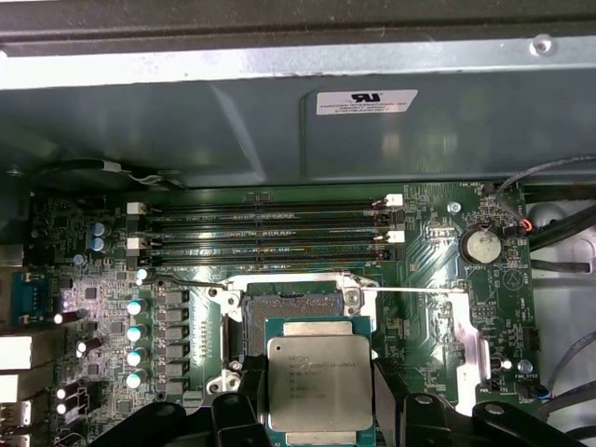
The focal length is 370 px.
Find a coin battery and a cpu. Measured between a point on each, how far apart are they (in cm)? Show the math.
Coin battery: at (481, 245), depth ≈ 21.4 cm
Cpu: at (320, 378), depth ≈ 14.7 cm
Difference across the image ≈ 11.0 cm
Depth difference = 21.4 - 14.7 = 6.7 cm
Distance = √(difference across the image² + depth difference²) = √(11.0² + 6.7²) = 12.9 cm
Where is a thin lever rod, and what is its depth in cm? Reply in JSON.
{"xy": [191, 283], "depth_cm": 21.8}
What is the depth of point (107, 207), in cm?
22.6
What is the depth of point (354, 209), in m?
0.221
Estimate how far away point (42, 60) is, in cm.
7.8
